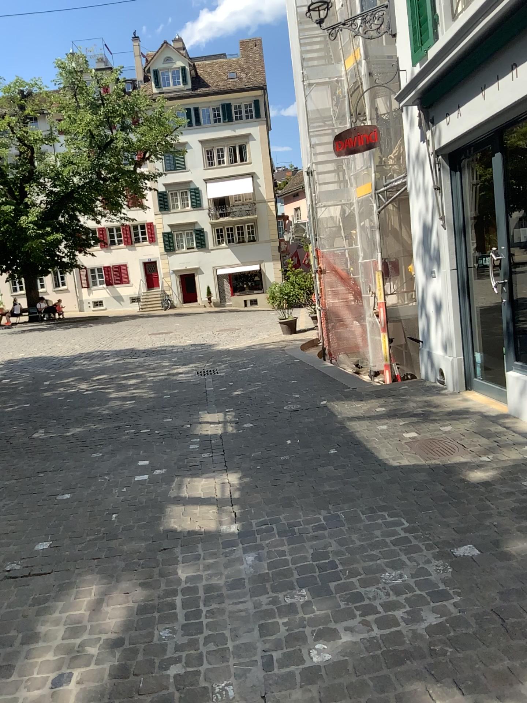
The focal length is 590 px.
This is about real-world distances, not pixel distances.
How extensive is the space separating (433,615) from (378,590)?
0.29 meters

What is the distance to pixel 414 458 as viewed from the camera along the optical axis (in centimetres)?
425

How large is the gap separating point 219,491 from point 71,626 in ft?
5.40

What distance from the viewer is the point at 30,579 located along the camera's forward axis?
304cm

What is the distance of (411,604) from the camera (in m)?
2.45

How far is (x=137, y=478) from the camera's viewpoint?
4.55 m

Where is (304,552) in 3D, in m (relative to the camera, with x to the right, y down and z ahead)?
(0.21, 1.05, 3.04)

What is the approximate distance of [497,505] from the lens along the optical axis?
3.28 metres

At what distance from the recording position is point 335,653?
2.21 m

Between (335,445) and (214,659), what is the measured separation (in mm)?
2740

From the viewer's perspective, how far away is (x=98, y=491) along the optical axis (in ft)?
14.2

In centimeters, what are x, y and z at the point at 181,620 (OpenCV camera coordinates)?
(-36, 117, 254)

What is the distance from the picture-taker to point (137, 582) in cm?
292

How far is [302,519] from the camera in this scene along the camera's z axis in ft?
11.4

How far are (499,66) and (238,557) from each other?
403cm

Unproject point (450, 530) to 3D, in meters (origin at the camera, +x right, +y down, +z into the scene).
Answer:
(0.96, 0.94, 3.06)
